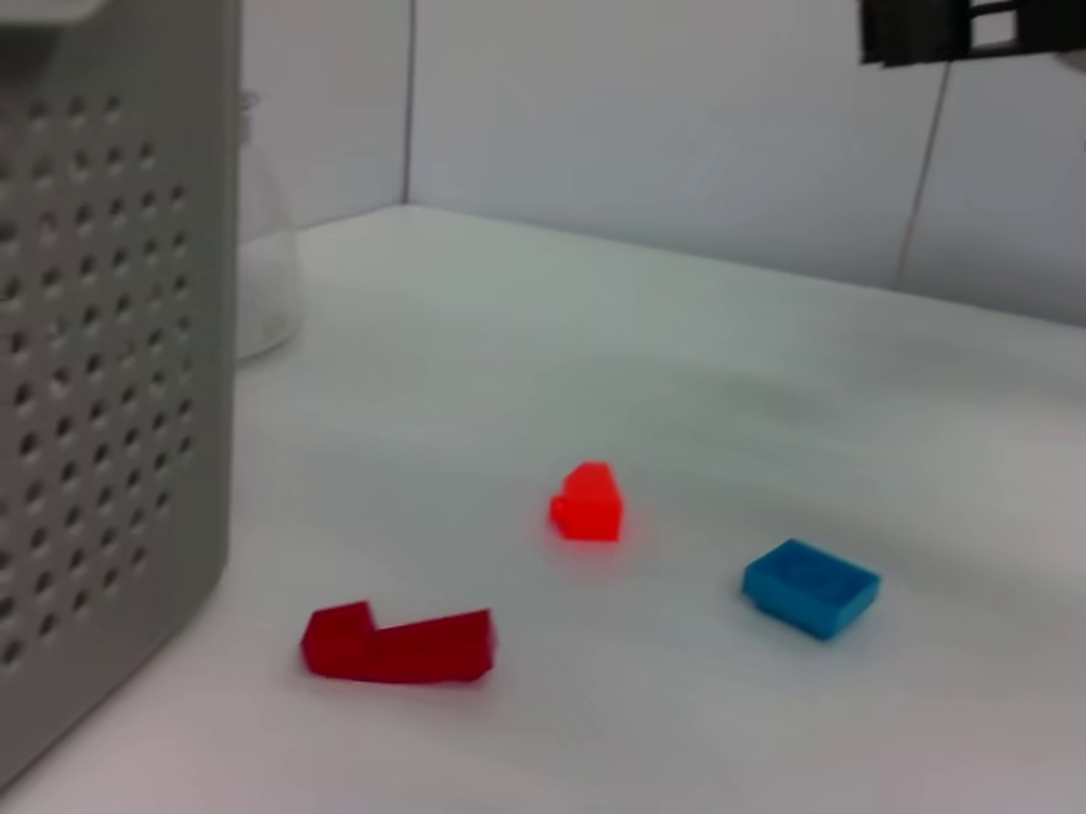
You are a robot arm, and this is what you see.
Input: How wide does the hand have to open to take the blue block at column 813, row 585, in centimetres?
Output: 3
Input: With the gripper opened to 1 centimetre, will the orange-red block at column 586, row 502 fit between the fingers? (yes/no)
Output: no
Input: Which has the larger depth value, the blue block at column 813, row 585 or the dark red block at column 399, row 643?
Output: blue block
